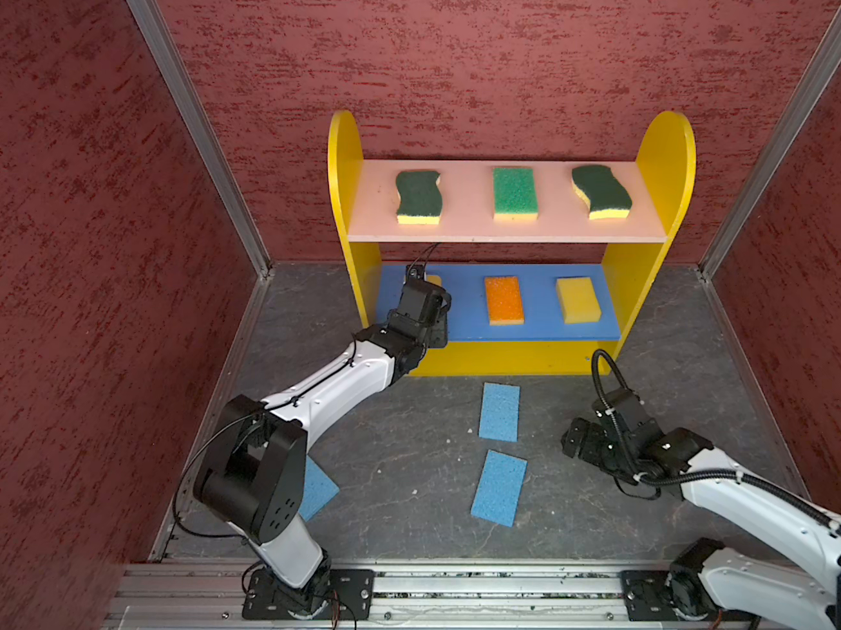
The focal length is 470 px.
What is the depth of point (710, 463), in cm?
57.4
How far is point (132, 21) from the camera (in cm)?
79.0
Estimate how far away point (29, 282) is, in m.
0.603
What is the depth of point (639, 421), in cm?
66.6
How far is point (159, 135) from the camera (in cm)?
86.4
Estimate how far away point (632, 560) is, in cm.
81.0
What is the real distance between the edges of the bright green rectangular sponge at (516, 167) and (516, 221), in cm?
11.1
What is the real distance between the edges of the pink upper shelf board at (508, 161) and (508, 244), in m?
0.165
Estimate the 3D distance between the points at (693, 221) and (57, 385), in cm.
128.6
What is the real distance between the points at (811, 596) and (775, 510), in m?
0.106
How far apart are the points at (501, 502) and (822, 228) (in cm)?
79.0
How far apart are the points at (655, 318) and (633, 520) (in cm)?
48.8
